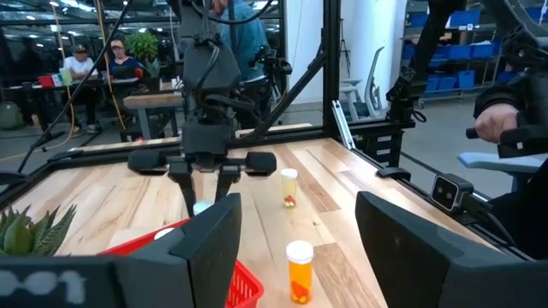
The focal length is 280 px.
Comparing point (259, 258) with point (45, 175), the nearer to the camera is point (259, 258).
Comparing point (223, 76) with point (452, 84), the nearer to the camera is point (223, 76).
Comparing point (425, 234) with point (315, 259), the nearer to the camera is point (425, 234).
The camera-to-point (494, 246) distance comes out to 34.8 centimetres.
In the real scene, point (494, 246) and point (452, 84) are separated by 497.3 centimetres, point to point.
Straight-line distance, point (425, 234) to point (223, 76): 28.4 centimetres.
